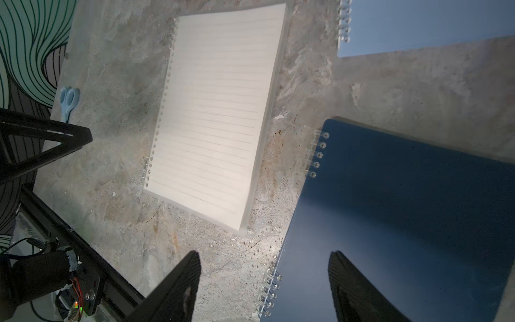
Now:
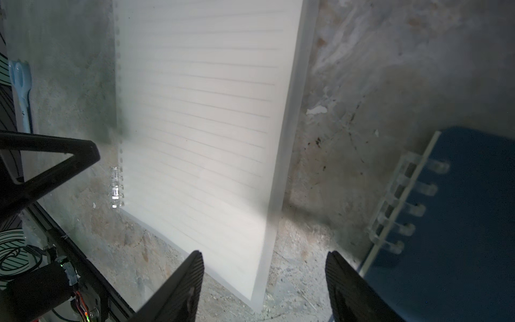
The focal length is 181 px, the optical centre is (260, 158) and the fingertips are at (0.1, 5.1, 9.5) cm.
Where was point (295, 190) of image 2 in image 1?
[268, 158]
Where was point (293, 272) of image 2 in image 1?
[265, 209]
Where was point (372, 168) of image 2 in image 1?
[304, 142]
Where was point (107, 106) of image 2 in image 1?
[147, 118]
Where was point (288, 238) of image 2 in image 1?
[263, 188]
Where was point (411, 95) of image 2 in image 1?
[317, 109]
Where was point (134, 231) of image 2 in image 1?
[149, 208]
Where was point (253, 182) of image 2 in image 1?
[245, 155]
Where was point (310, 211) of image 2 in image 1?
[275, 169]
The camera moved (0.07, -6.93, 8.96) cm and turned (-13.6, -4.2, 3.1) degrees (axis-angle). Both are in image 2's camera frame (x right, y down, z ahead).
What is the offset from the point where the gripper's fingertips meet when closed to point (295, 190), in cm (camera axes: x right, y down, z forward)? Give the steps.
Match in image 1: (268, 158)
Lens distortion: small
Without the rotation = (268, 158) rotated by (13.6, 4.2, -3.1) degrees = (281, 113)
Shift in y = 113 - 190 = -77 px
Pixels from centre = 113 - 158 = -45 px
Depth = (focal length * move down - pixels from centre * move ahead) / shift = (181 * (-6.93) - (-45) * 8.96) / (-77) = (-1254.33 - (-403.2)) / (-77) = -851.13 / (-77) = 11.1 cm
Right of the camera = (x - centre x) * depth / focal length = (295 - 260) * 11.1 / 181 = 2.1 cm
Down from the camera = (y - centre y) * depth / focal length = (190 - 158) * 11.1 / 181 = 2.0 cm
Offset = (right, down, depth) - fingertips = (2.1, 2.0, 11.1) - (0.1, 5.1, 9.5) = (2.0, -3.1, 1.6) cm
Would closing now pinch that exact spot? no
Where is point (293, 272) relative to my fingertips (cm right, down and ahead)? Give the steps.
Match in image 1: (265, 209)
Lens distortion: small
Without the rotation = (265, 209) rotated by (13.6, 4.2, -3.1) degrees = (279, 164)
Shift in y = 164 - 272 = -108 px
Pixels from centre = 164 - 158 = 6 px
Depth = (focal length * move down - pixels from centre * move ahead) / shift = (181 * (-6.93) - 6 * 8.96) / (-108) = (-1254.33 - 53.76) / (-108) = -1308.09 / (-108) = 12.1 cm
Right of the camera ≈ 2.1 cm
Down from the camera ≈ 7.2 cm
Offset = (right, down, depth) - fingertips = (2.1, 7.2, 12.1) - (0.1, 5.1, 9.5) = (2.0, 2.1, 2.6) cm
Would closing now pinch that exact spot? no
